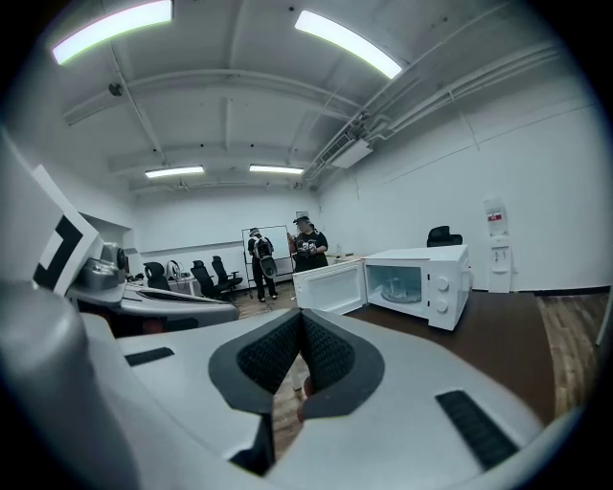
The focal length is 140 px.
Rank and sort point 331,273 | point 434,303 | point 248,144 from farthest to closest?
point 248,144, point 331,273, point 434,303

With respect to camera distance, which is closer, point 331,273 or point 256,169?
point 331,273

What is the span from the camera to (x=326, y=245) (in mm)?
2209

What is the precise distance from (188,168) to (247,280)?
3082 millimetres

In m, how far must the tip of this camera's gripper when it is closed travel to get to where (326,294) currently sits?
0.58

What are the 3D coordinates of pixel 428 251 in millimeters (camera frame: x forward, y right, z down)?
(520, 540, 42)

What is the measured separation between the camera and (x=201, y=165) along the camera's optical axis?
2.26 m

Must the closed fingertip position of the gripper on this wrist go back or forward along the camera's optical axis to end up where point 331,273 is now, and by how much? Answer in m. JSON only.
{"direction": "forward", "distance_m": 0.540}

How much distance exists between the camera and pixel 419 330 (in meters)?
0.39

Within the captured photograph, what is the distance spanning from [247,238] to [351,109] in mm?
3702

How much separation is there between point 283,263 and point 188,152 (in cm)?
367.5

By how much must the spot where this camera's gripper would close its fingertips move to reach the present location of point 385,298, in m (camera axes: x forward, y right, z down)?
(0.532, 0.408, 0.227)

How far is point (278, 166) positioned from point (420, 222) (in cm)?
301.3

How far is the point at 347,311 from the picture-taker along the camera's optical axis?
661 mm

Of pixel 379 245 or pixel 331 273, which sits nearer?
pixel 331 273

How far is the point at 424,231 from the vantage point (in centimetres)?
207.9

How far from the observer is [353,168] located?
3401 millimetres

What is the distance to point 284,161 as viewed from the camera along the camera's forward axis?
11.429 ft

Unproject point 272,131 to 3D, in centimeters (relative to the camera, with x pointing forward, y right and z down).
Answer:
(255.8, -66.2, -228.3)

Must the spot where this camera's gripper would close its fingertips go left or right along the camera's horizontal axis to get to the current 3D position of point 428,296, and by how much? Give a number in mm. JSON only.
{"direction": "right", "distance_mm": 457}

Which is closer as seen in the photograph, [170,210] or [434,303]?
[434,303]

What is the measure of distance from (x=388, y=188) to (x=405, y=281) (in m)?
2.73

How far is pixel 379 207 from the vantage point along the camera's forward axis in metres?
2.89

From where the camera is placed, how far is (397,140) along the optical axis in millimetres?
2205

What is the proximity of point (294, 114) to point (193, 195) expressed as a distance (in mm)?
3412

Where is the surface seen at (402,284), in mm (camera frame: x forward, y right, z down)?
(595, 463, 204)

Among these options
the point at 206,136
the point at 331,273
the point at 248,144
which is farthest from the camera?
the point at 248,144
